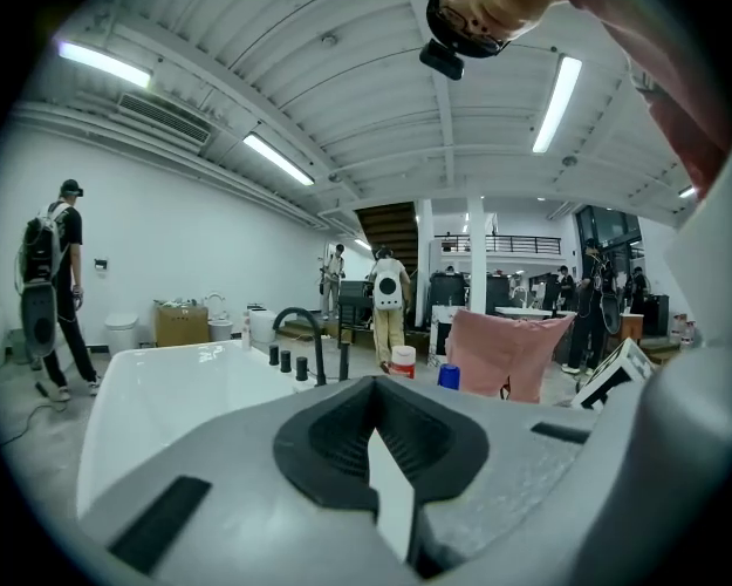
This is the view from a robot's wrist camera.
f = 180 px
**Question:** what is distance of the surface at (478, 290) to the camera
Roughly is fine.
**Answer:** around 241 cm

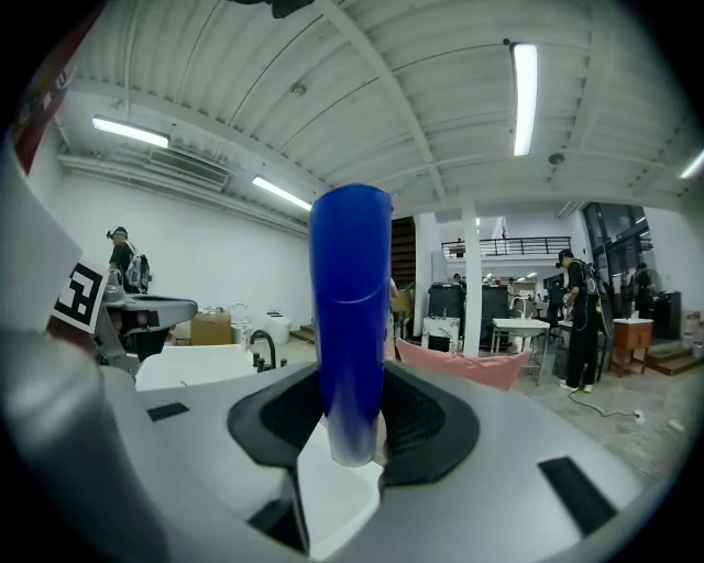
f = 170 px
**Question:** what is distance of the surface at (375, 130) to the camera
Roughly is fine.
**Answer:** around 156 cm

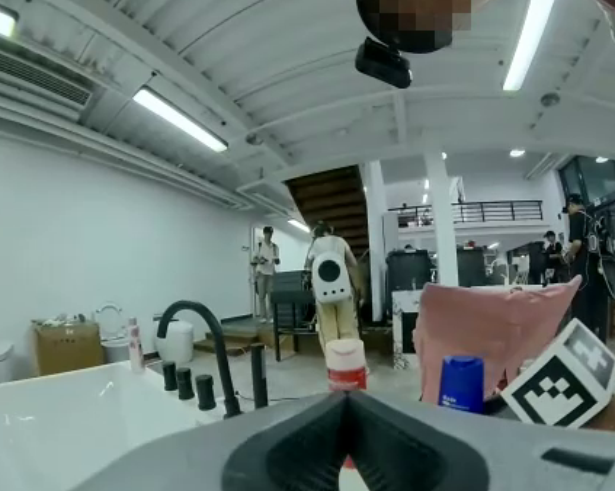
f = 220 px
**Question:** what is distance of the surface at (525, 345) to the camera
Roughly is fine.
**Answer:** around 45 cm

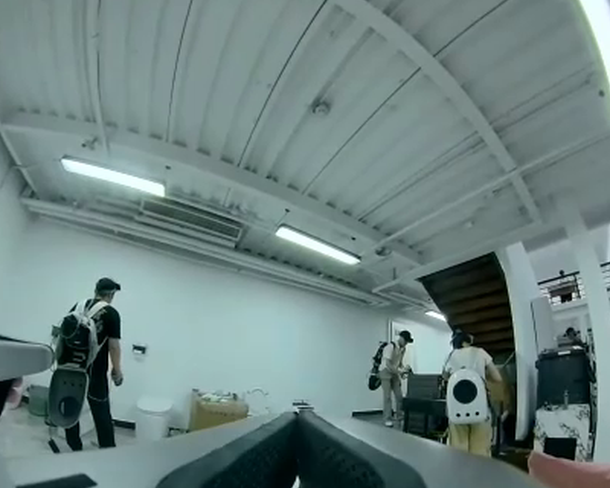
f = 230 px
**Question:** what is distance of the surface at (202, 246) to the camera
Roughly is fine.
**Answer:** around 305 cm

